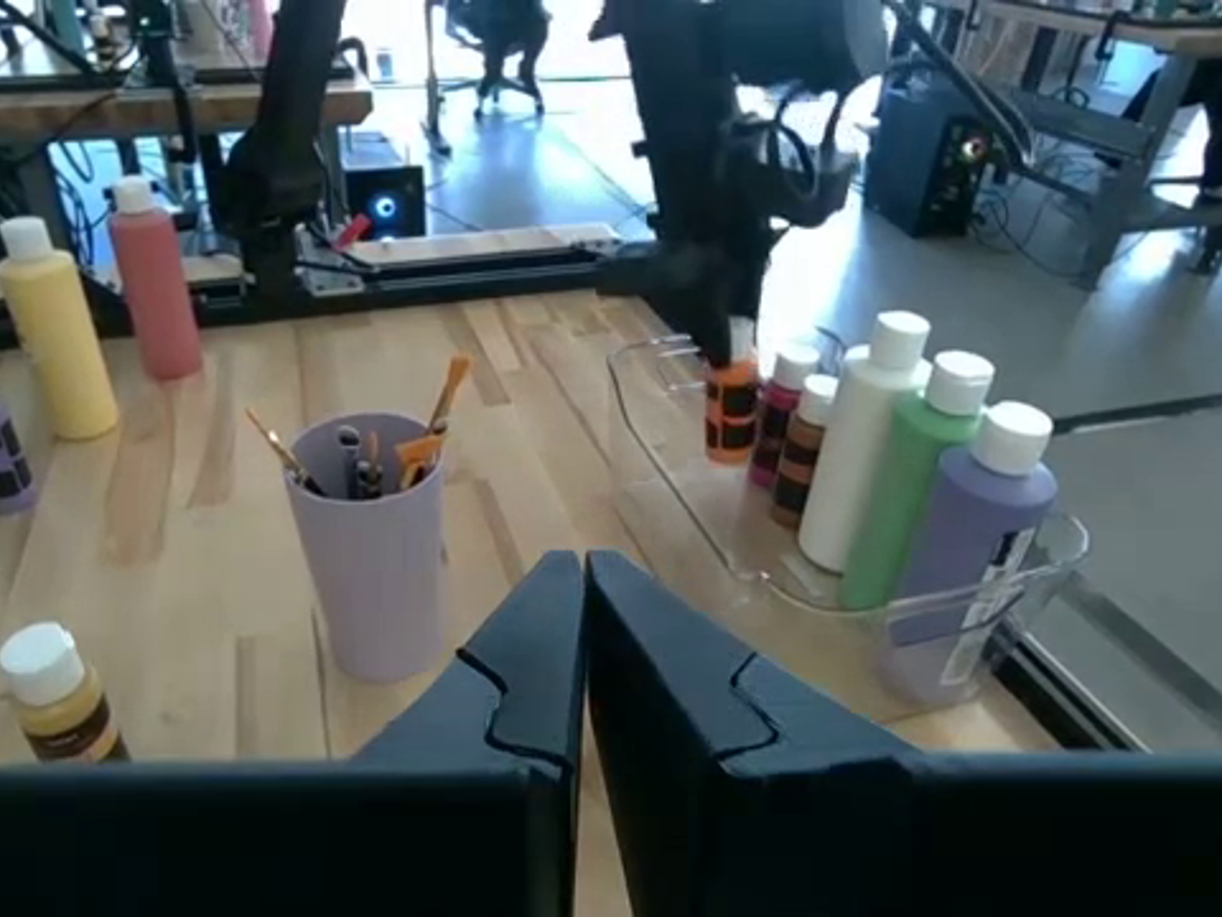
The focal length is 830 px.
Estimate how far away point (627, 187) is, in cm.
357.4
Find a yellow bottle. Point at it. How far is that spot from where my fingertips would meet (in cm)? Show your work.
Where the fingertips would meet: pixel (600, 593), depth ≈ 10.9 cm
Yellow bottle: pixel (42, 281), depth ≈ 55.7 cm
Forward = object depth - fingertip depth = 55.7 - 10.9 = 44.8 cm
Right of the fingertips ≈ -33.6 cm
Down from the fingertips ≈ -13.5 cm
Distance = √(forward² + right² + down²) = √(44.8² + (-33.6)² + (-13.5)²) = 57.6 cm
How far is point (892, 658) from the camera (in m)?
0.437
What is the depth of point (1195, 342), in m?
2.536
